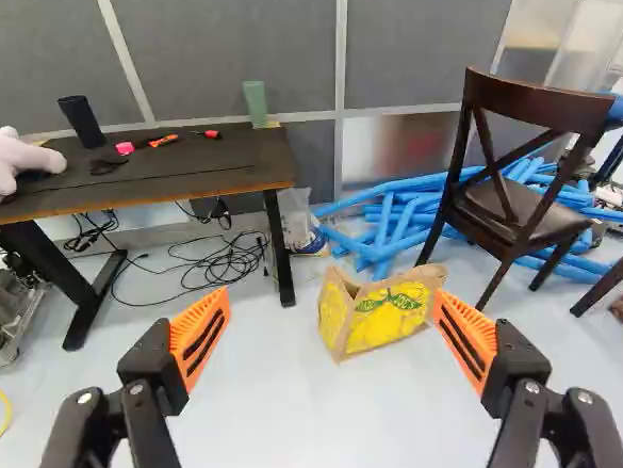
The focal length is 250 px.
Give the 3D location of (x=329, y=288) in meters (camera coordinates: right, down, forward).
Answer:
(0.071, 0.208, 0.963)

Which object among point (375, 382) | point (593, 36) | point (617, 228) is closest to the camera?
point (375, 382)

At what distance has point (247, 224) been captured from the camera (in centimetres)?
165.7

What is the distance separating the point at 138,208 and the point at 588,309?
7.726 feet

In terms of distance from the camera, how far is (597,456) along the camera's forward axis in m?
0.068

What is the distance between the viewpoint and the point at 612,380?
32.23 inches

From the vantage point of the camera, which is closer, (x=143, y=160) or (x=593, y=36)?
(x=143, y=160)

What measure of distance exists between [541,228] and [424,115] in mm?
891

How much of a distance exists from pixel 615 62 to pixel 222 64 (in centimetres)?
231.7

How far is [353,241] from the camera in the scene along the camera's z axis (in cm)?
133.4

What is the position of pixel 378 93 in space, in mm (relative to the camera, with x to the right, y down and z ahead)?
(357, -742, 1337)

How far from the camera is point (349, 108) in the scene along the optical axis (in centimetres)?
136.0

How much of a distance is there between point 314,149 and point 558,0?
1.465 meters

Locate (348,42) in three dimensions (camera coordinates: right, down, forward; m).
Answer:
(0.178, -0.899, 1.201)

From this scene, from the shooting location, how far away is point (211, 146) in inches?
40.21

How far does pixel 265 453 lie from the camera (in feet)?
2.573

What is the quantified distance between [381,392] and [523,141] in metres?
1.819

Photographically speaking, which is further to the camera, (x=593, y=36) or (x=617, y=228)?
(x=617, y=228)

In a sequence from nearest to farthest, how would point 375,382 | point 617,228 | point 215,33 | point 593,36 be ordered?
point 375,382 → point 215,33 → point 593,36 → point 617,228

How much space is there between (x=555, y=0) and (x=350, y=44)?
109.8 centimetres

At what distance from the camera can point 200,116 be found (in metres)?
1.288

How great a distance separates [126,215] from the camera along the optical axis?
4.939ft

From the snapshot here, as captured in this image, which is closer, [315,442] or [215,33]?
[315,442]
